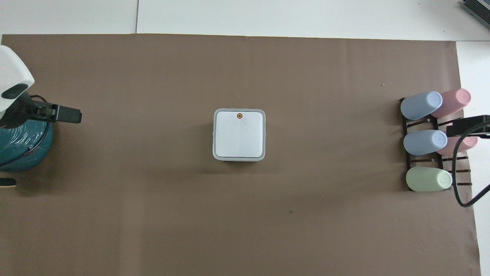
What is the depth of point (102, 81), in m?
0.898
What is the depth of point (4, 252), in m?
0.816
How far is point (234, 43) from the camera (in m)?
0.929
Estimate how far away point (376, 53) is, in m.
0.928
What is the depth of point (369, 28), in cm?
93.9
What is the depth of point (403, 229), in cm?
84.9
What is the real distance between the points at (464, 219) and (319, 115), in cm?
57.3
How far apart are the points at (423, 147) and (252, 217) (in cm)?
56.5
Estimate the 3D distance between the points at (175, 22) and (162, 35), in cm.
6.7
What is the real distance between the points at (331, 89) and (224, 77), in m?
0.371
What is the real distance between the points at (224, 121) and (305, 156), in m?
0.307
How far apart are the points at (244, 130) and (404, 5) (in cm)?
77.3
